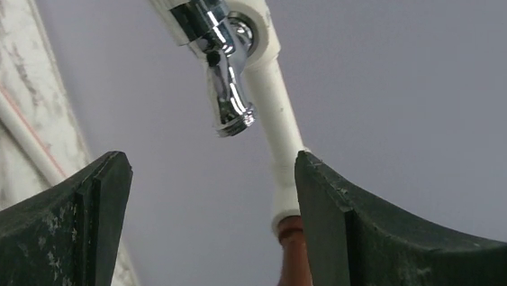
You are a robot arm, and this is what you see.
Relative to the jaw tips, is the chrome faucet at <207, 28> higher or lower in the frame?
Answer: Higher.
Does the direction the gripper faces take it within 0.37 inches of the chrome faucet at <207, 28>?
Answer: No.
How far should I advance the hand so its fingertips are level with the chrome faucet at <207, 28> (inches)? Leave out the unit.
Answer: 1.9
